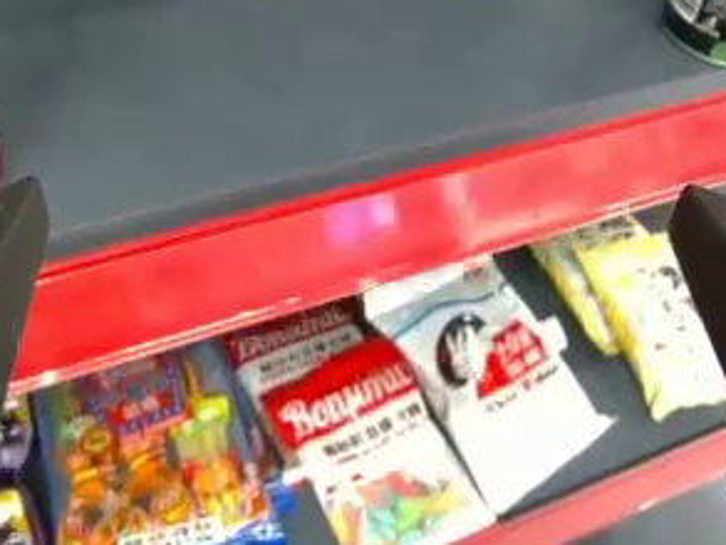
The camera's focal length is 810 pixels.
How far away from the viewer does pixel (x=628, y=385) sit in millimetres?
748 mm

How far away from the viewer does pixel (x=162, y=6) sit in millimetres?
351 mm

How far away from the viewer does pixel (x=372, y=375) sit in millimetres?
670 mm

